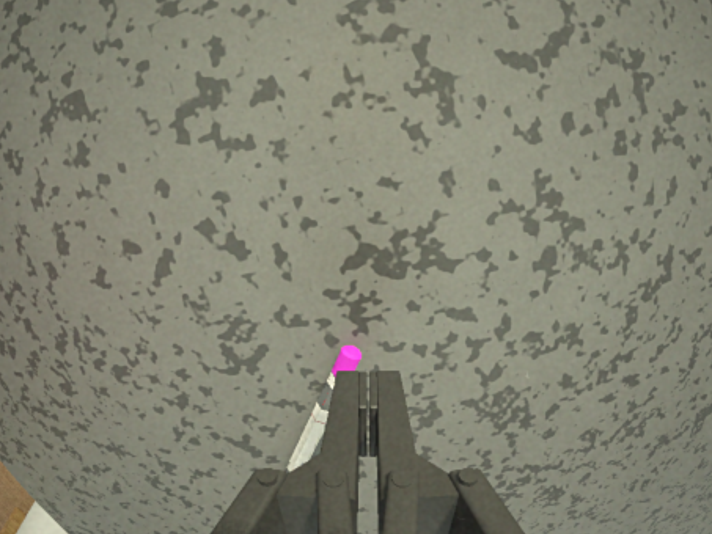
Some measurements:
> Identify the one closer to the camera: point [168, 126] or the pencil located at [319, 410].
point [168, 126]
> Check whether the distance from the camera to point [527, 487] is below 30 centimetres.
yep
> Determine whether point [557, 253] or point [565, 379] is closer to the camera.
point [557, 253]
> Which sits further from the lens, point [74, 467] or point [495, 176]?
point [74, 467]
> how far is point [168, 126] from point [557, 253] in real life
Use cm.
around 13.8 centimetres
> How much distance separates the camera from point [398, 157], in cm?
around 12.3 centimetres
